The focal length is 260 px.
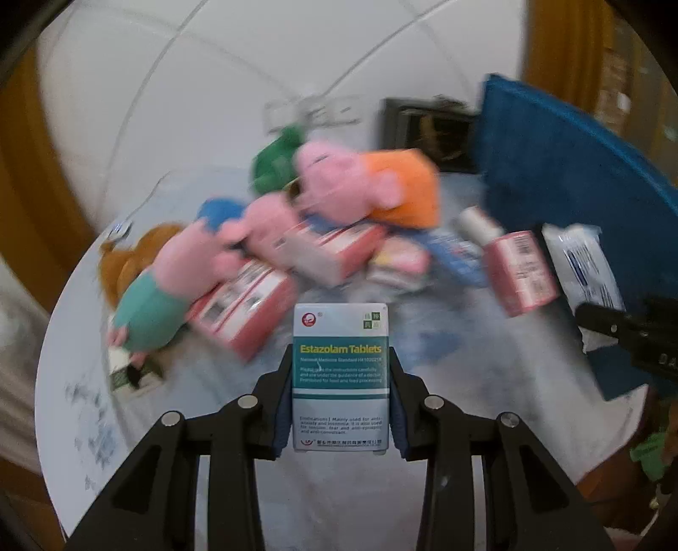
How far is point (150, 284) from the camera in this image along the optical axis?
0.236 metres

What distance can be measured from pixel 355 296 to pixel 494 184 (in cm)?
36.5

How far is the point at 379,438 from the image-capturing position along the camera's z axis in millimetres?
86

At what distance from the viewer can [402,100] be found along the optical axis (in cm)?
53.0

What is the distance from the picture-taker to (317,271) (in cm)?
33.4

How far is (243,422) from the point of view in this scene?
0.222 feet

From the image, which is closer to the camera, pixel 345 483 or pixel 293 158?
pixel 345 483

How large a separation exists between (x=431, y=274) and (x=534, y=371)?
0.219 meters

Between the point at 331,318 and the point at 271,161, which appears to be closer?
the point at 331,318

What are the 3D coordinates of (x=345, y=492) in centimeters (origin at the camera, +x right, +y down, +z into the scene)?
(0.7, 21.5, 20.3)

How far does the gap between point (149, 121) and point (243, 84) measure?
284 millimetres

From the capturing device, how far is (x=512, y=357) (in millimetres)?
289

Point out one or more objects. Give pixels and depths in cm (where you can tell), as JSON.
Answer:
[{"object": "round table", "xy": [127, 422]}, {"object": "green plush", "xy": [276, 161], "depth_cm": 37.4}, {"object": "brown plush", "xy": [126, 254], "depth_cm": 29.3}]

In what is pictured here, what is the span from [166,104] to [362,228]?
2.160 feet

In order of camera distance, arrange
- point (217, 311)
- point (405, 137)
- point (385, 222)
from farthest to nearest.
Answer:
point (405, 137)
point (385, 222)
point (217, 311)

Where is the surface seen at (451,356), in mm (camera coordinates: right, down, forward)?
(143, 94, 297)

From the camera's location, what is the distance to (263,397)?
3.23 inches

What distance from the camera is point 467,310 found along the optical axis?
0.336 meters
